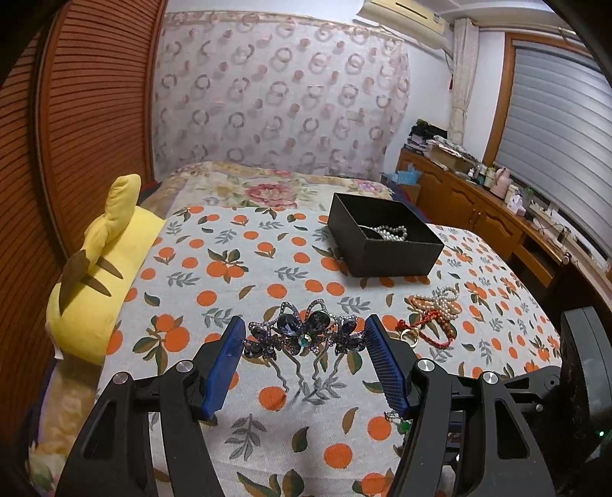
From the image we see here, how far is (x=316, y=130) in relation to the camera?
6.141ft

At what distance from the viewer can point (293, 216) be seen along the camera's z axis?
37.9 centimetres

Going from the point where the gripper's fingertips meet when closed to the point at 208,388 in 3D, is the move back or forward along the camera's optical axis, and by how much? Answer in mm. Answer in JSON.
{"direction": "back", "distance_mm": 63}

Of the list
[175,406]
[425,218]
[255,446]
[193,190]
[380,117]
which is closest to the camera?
[175,406]

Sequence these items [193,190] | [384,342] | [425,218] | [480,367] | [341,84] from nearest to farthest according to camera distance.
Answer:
[384,342]
[480,367]
[193,190]
[425,218]
[341,84]

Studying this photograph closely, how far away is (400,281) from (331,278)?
9.5 centimetres

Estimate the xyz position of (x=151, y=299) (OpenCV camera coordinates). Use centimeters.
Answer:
(-15.8, 4.0, 20.1)

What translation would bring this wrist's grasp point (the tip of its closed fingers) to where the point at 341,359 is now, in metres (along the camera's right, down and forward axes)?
(0.032, 0.052, 0.063)

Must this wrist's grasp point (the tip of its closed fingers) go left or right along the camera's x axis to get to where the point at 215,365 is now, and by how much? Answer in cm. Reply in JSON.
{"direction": "left", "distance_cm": 3.4}

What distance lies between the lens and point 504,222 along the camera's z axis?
3.505 ft

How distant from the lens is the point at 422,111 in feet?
5.970

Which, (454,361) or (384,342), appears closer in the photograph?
(384,342)

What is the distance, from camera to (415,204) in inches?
75.45

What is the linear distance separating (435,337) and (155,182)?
4.267 feet

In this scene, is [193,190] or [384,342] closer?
[384,342]

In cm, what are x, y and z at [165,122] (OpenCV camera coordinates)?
(-122.3, -120.0, 152.5)

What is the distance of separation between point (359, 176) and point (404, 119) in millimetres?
778

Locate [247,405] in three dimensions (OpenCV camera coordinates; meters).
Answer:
(-0.043, 0.108, 0.147)

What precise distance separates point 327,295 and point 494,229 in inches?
59.55

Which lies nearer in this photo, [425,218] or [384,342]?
[384,342]

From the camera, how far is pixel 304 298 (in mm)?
244

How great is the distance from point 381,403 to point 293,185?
1.216 m

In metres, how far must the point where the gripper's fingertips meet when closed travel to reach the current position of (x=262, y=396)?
0.080

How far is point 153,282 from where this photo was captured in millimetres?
220

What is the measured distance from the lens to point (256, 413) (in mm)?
143

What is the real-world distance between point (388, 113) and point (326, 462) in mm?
2377

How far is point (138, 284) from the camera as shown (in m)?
0.211
